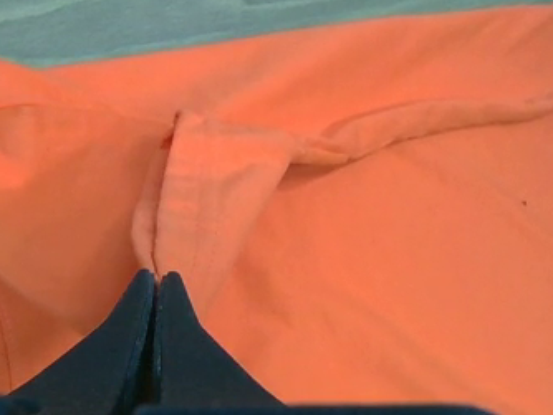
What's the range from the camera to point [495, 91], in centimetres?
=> 48
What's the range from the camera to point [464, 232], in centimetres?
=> 44
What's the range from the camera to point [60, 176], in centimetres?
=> 27
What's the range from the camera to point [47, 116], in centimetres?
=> 28
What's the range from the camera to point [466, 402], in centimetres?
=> 40
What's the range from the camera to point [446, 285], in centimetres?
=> 42
